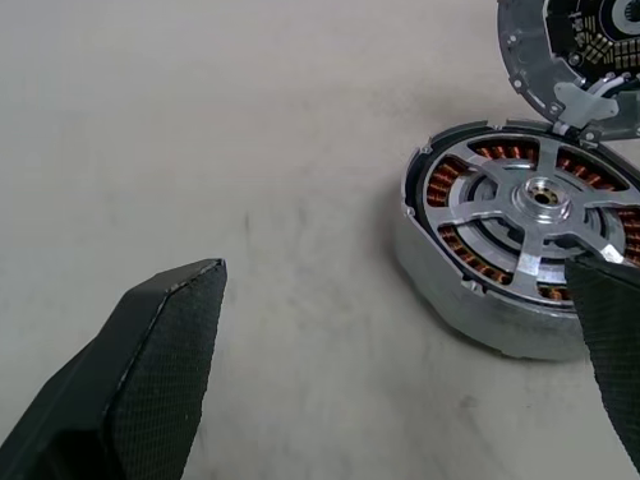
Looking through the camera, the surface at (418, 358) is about 14cm away.
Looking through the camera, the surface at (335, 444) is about 13cm away.
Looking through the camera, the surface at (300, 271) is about 16cm away.
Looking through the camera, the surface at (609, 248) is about 14cm away.
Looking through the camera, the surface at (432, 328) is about 15cm away.
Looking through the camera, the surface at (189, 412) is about 8cm away.
